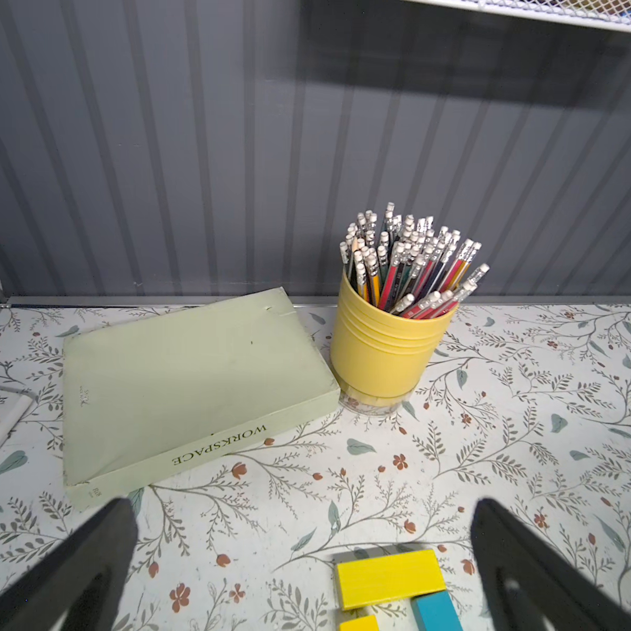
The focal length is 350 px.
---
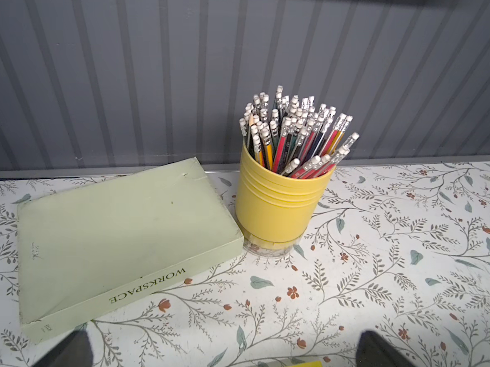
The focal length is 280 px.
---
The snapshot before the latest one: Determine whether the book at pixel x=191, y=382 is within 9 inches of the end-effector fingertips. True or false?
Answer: False.
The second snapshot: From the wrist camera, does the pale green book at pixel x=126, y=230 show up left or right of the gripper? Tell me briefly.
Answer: For the pale green book at pixel x=126, y=230, it's left.
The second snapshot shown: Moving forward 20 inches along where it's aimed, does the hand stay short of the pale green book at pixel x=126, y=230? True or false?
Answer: False.
